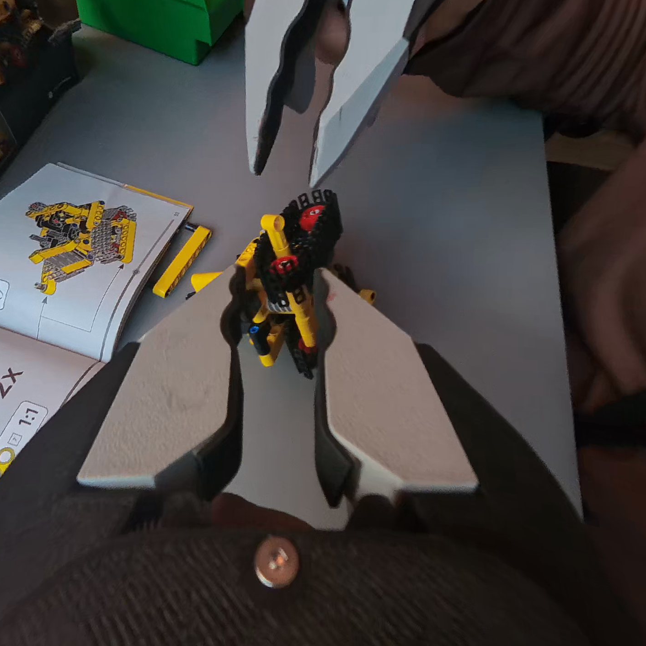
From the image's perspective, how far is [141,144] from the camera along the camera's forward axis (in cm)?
25.1

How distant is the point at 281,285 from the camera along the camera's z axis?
147mm

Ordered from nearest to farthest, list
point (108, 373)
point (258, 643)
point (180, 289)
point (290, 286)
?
point (258, 643) < point (108, 373) < point (290, 286) < point (180, 289)

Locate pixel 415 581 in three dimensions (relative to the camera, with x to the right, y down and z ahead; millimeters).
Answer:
(12, 33, 52)

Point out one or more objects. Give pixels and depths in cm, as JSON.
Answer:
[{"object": "brown sleeve", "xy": [554, 8], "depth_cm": 26.3}, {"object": "yellow-and-black lego model", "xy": [290, 246], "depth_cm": 15.5}, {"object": "loose yellow beam", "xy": [181, 260], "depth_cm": 21.7}]

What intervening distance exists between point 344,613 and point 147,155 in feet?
0.943

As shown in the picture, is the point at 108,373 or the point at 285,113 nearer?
the point at 108,373

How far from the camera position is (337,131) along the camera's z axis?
0.151 meters

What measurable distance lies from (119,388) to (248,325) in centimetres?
8.9

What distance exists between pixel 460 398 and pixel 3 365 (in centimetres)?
20.6

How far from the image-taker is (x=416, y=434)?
0.075 metres

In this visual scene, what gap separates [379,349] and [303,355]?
0.085 meters

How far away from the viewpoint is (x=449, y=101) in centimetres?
34.4

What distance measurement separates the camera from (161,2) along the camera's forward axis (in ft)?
0.822

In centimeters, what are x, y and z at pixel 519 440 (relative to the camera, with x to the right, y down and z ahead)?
(3.7, 2.2, 7.7)

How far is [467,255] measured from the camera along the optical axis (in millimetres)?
277

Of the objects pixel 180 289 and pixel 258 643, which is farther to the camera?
pixel 180 289

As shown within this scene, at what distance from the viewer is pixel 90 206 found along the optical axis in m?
0.213
